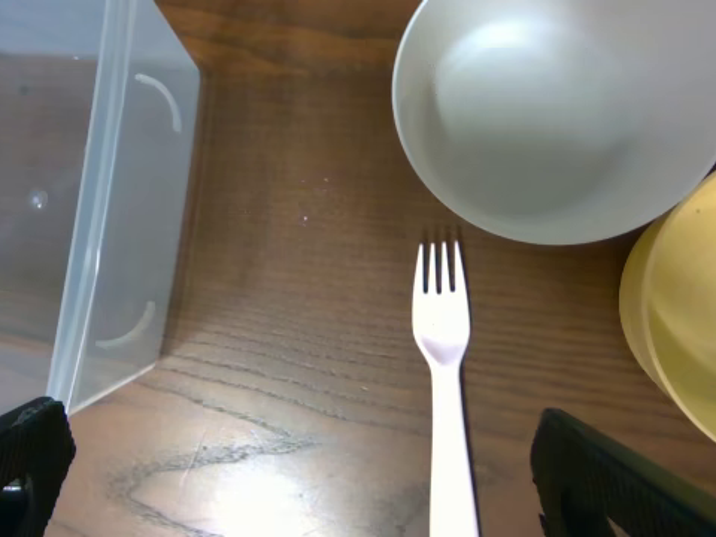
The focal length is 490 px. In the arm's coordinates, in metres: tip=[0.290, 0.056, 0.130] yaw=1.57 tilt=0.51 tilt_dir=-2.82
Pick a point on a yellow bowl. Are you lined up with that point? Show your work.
Yellow bowl: at (697, 285)
Where the gripper would land: (346, 354)
Offset right in the image ≈ 0.151 m
Offset up in the image ≈ 0.033 m
Image right, in the arm's axes = (cos(yaw), sin(yaw)) = (cos(1.57), sin(1.57)) = (0.001, 1.000)
Image up, in the arm's axes = (-sin(yaw), cos(yaw)) = (-1.000, 0.001)
Move = offset right · image right + offset up · image up = 0.151 · (0.001, 1.000) + 0.033 · (-1.000, 0.001) = (-0.033, 0.151) m
New position = tip + move = (0.290, 0.056) + (-0.033, 0.151) = (0.257, 0.207) m
Distance to move = √((-0.033)² + 0.151²) = 0.155 m
Lined up (within 0.02 m)? 0.155 ≥ 0.02, so no
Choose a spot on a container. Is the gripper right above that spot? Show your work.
Container: at (8, 118)
Where the gripper would land: (346, 354)
Offset right in the image ≈ -0.188 m
Offset up in the image ≈ 0.125 m
Image right, in the arm's axes = (cos(yaw), sin(yaw)) = (cos(1.57), sin(1.57)) = (0.001, 1.000)
Image up, in the arm's axes = (-sin(yaw), cos(yaw)) = (-1.000, 0.001)
Move = offset right · image right + offset up · image up = -0.188 · (0.001, 1.000) + 0.125 · (-1.000, 0.001) = (-0.125, -0.188) m
New position = tip + move = (0.290, 0.056) + (-0.125, -0.188) = (0.165, -0.132) m
Distance to move = √((-0.125)² + (-0.188)²) = 0.226 m
Lined up (within 0.02 m)? 0.226 ≥ 0.02, so no
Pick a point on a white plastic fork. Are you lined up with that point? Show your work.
White plastic fork: at (439, 306)
Where the gripper would land: (346, 354)
Offset right in the image ≈ 0.043 m
Offset up in the image ≈ 0.023 m
Image right, in the arm's axes = (cos(yaw), sin(yaw)) = (cos(1.57), sin(1.57)) = (0.001, 1.000)
Image up, in the arm's axes = (-sin(yaw), cos(yaw)) = (-1.000, 0.001)
Move = offset right · image right + offset up · image up = 0.043 · (0.001, 1.000) + 0.023 · (-1.000, 0.001) = (-0.023, 0.043) m
New position = tip + move = (0.290, 0.056) + (-0.023, 0.043) = (0.267, 0.099) m
Distance to move = √((-0.023)² + 0.043²) = 0.049 m
Lined up (within 0.02 m)? 0.049 ≥ 0.02, so no
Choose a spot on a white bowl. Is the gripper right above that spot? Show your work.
White bowl: at (564, 97)
Where the gripper would land: (346, 354)
Offset right in the image ≈ 0.099 m
Offset up in the image ≈ 0.119 m
Image right, in the arm's axes = (cos(yaw), sin(yaw)) = (cos(1.57), sin(1.57)) = (0.001, 1.000)
Image up, in the arm's axes = (-sin(yaw), cos(yaw)) = (-1.000, 0.001)
Move = offset right · image right + offset up · image up = 0.099 · (0.001, 1.000) + 0.119 · (-1.000, 0.001) = (-0.119, 0.099) m
New position = tip + move = (0.290, 0.056) + (-0.119, 0.099) = (0.171, 0.155) m
Distance to move = √((-0.119)² + 0.099²) = 0.155 m
Lined up (within 0.02 m)? 0.155 ≥ 0.02, so no
